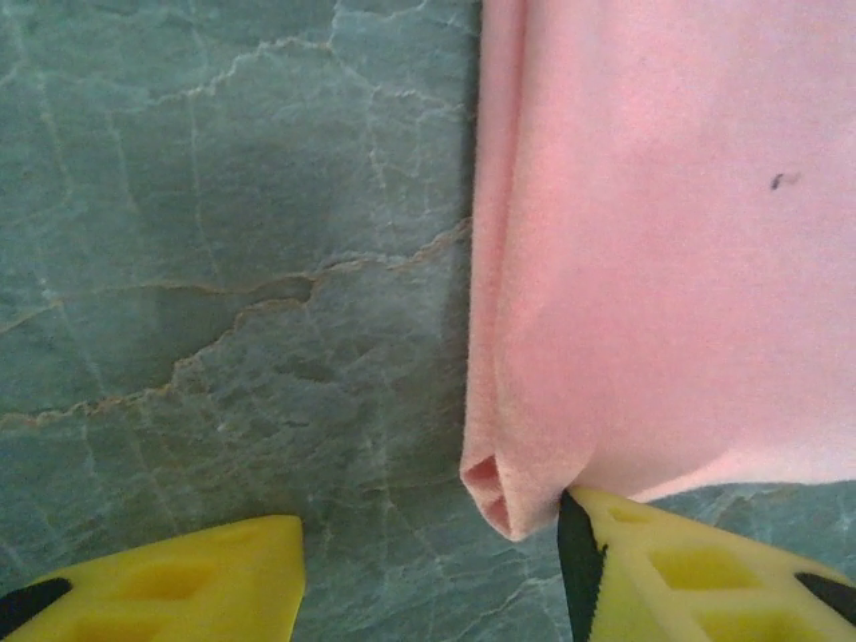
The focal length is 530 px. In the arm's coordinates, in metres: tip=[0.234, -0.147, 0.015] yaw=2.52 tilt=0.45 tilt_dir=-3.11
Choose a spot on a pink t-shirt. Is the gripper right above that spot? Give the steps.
Pink t-shirt: at (515, 488)
Going straight down, the gripper lands at: (416, 500)
Offset right in the picture ≈ 0.017 m
Offset up in the picture ≈ 0.004 m
Picture right, in the arm's axes = (cos(yaw), sin(yaw)) = (cos(2.52), sin(2.52)) = (-0.813, 0.582)
Picture up, in the arm's axes = (-sin(yaw), cos(yaw)) = (-0.582, -0.813)
Move = offset right × picture right + offset up × picture up = 0.017 × (-0.813, 0.582) + 0.004 × (-0.582, -0.813) = (-0.016, 0.007) m
New position = tip + move = (0.234, -0.147) + (-0.016, 0.007) = (0.218, -0.140) m
Length of the move = √((-0.016)² + 0.007²) = 0.017 m
Lined up (within 0.02 m)? 0.017 < 0.02, so yes
